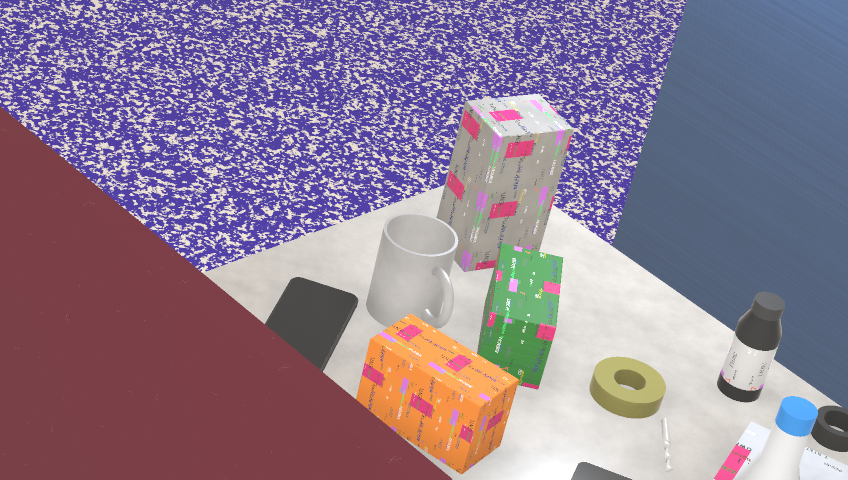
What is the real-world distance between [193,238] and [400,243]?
122.7 cm

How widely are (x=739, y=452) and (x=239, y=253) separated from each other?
4.675 feet

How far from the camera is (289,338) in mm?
1960

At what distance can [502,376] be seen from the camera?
1858 mm

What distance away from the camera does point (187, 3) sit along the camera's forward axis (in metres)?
3.85

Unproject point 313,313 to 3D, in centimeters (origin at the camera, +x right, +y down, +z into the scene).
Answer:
(-10.7, 7.1, 200.1)

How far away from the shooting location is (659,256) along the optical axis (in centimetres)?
258.7

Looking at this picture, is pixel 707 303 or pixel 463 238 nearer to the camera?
pixel 463 238

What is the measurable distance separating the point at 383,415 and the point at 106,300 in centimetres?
73.1

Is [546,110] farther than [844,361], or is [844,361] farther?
[844,361]

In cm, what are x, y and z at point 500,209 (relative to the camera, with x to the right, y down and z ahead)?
(7.7, -3.1, 209.9)

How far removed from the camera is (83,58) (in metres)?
3.61

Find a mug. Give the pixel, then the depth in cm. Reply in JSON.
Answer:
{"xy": [413, 271], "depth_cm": 198.1}

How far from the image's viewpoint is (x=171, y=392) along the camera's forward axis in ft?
3.82

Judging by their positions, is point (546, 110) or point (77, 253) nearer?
point (77, 253)

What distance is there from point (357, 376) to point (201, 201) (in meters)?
1.41

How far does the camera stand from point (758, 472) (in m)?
1.67

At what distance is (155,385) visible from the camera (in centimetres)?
117.3
